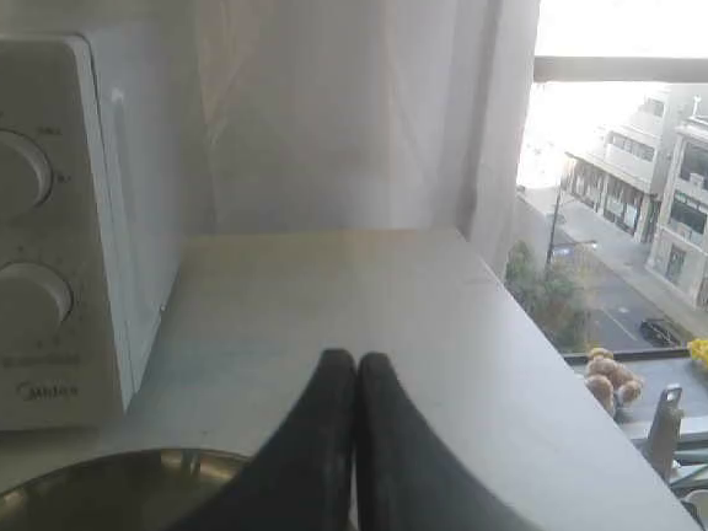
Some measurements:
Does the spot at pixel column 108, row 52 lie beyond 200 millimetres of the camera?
yes
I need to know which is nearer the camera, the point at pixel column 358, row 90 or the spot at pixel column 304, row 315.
the spot at pixel column 304, row 315
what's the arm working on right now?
Not clear; the gripper isn't visibly holding anything
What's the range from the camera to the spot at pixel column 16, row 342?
~374 millimetres
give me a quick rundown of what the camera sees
A mostly bare white tabletop has a white appliance with two knobs on its left and part of a round, metallic-looking item at the front. Whitish translucent sheeting hangs behind the table, and a window on the right looks down on a street with pale buildings. The dark gripper fingers poke in from the bottom, and some bulbs that look like garlic sit near the window.
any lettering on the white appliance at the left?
Yes, it has the brand name Midea near the bottom of its front panel.
